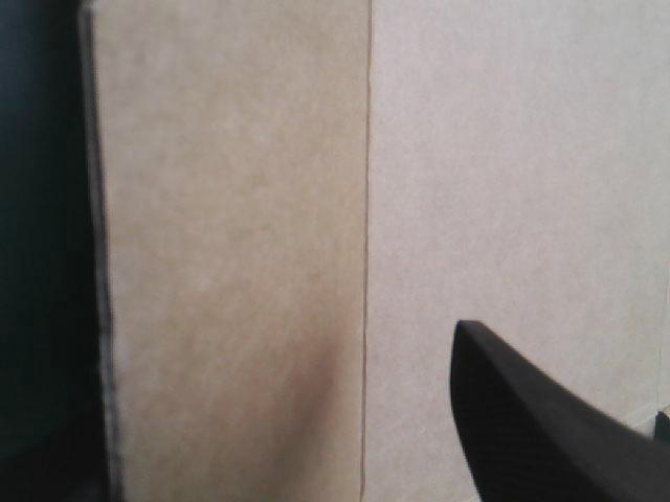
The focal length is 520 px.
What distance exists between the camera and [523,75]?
0.174m

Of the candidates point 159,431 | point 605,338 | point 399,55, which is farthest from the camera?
point 605,338

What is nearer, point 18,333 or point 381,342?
point 18,333

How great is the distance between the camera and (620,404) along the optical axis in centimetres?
24.0

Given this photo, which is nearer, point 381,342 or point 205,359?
point 205,359

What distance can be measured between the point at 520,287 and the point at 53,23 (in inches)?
6.48

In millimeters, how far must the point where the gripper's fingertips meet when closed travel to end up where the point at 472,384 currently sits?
31

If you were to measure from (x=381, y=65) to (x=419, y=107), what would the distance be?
0.018 m

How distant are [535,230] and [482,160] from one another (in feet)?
0.129

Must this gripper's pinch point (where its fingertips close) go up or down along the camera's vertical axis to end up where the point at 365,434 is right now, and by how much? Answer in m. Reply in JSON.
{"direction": "down", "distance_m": 0.033}

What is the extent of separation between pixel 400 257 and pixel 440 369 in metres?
0.045

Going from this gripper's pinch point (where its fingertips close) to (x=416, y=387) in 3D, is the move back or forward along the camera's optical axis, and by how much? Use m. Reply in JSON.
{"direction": "forward", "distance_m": 0.052}

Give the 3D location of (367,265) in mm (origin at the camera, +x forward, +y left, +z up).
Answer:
(151, -11, -12)

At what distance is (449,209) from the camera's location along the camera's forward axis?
167 mm

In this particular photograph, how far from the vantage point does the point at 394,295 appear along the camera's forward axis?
160 mm

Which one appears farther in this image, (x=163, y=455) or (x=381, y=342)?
(x=381, y=342)

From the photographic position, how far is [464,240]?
17.3cm

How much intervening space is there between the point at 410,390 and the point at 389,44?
0.356 ft

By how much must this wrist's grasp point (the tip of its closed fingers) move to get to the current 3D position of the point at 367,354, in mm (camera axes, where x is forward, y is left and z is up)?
(37, -10, -7)

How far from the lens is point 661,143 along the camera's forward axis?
22.2 cm

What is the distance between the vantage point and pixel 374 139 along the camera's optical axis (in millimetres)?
147

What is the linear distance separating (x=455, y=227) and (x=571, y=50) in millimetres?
77

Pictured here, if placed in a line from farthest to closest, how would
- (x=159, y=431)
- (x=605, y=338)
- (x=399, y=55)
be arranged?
(x=605, y=338) > (x=399, y=55) > (x=159, y=431)

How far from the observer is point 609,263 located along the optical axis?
0.217 metres

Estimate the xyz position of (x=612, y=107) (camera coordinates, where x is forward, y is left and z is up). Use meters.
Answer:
(0.201, -0.108, 0.046)

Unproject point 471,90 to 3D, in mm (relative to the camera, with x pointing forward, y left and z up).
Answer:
(163, -44, 43)

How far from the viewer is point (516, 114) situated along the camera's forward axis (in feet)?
0.576
